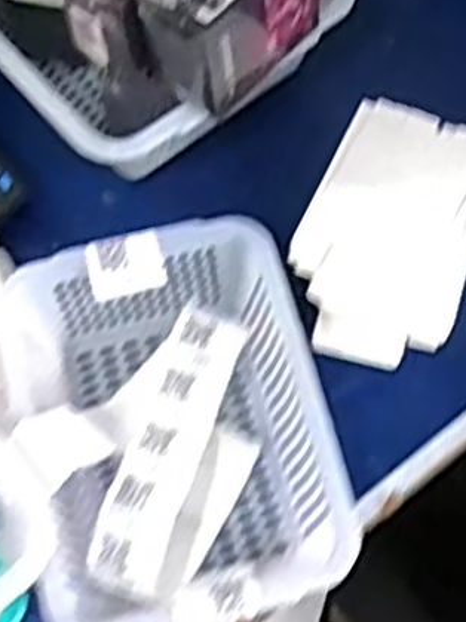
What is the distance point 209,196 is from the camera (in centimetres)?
81.5

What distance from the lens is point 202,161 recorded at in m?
0.857

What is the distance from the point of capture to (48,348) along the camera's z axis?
75.0 cm

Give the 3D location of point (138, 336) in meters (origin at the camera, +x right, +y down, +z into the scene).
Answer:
(-0.073, 0.019, 0.793)

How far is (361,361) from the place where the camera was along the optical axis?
0.788 m

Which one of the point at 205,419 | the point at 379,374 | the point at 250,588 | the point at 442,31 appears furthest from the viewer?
the point at 442,31

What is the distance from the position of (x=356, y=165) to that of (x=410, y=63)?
149mm

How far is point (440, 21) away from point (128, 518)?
0.530 meters

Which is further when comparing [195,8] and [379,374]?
[379,374]

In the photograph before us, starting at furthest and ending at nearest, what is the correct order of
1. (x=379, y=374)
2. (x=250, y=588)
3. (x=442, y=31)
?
1. (x=442, y=31)
2. (x=379, y=374)
3. (x=250, y=588)

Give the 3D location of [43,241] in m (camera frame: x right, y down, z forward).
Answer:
(-0.152, -0.057, 0.825)

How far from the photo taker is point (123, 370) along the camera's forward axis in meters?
0.788

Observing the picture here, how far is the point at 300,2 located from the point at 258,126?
0.147 meters

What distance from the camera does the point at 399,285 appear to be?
779mm

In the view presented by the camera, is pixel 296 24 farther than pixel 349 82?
No

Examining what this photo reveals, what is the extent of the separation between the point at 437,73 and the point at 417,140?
0.117m

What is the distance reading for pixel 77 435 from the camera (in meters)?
0.690

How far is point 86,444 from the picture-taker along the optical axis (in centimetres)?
69.1

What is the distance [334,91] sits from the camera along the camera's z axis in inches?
33.48

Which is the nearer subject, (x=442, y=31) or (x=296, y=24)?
(x=296, y=24)

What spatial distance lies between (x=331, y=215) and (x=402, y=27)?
0.780 feet

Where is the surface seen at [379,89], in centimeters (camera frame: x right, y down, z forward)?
(12.6, -19.0, 86.4)

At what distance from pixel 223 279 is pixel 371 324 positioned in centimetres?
12.0
